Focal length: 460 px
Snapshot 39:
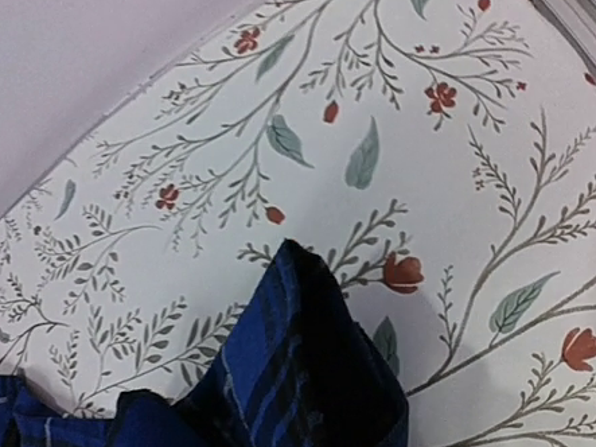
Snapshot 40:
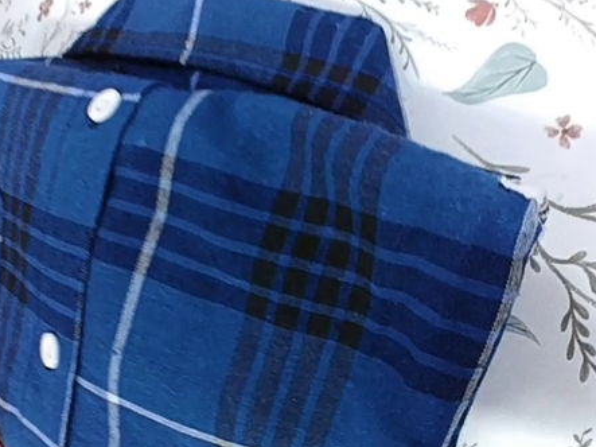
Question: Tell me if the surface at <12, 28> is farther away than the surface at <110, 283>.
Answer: Yes

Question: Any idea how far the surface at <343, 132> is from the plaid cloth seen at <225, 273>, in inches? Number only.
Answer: 2.0

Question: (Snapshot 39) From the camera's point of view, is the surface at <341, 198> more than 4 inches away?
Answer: Yes

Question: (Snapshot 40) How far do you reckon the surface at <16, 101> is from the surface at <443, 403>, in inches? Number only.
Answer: 7.2

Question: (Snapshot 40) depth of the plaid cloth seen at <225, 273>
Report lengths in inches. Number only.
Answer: 5.1

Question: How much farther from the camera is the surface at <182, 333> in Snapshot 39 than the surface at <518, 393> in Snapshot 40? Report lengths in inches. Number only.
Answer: 3.5

